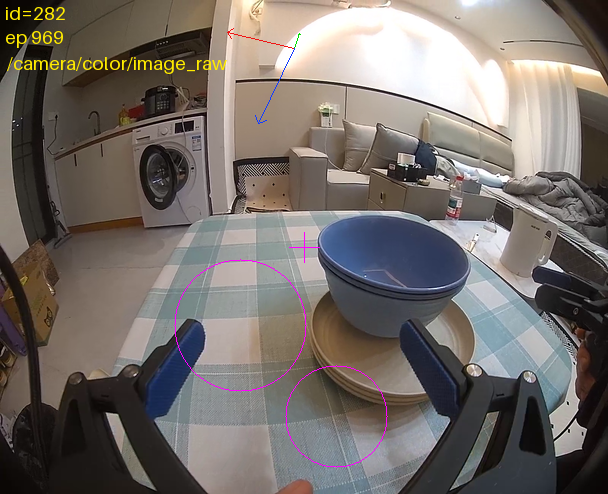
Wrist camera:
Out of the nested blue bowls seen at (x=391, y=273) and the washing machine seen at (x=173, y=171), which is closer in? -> the nested blue bowls
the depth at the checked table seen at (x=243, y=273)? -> 0.38 m
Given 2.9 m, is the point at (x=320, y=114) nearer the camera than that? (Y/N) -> Y
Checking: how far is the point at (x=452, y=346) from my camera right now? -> 0.22 m
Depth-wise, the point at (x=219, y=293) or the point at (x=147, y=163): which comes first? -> the point at (x=219, y=293)
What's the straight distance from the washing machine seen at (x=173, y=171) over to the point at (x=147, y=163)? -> 0.35 m
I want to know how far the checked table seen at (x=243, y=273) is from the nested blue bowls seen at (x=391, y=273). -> 0.24 m
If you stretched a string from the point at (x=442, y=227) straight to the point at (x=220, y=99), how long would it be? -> 1.57 m
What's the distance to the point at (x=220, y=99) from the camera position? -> 1.30 m
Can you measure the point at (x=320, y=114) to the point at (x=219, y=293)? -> 2.06 m
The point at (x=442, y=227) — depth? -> 0.86 m
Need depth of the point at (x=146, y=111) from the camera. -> 1.26 m
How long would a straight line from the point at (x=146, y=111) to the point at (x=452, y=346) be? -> 2.11 m
